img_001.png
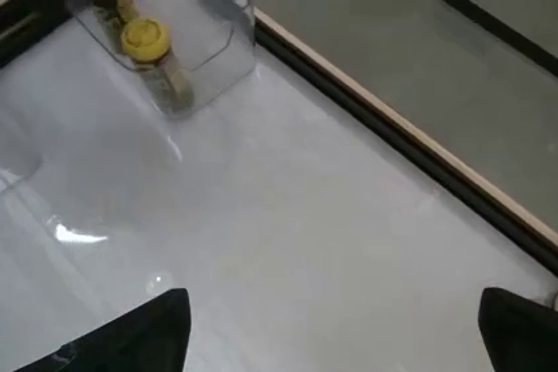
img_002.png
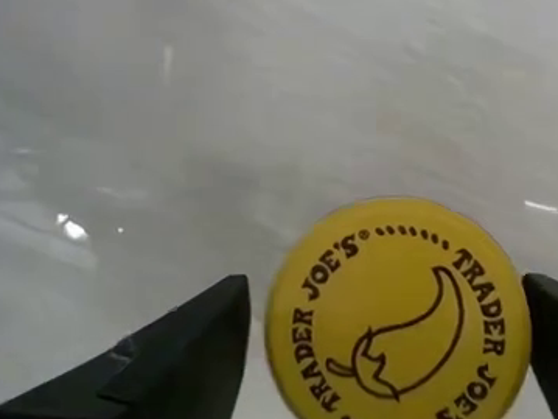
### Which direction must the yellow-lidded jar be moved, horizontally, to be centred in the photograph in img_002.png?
left

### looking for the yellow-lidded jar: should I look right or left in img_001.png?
left

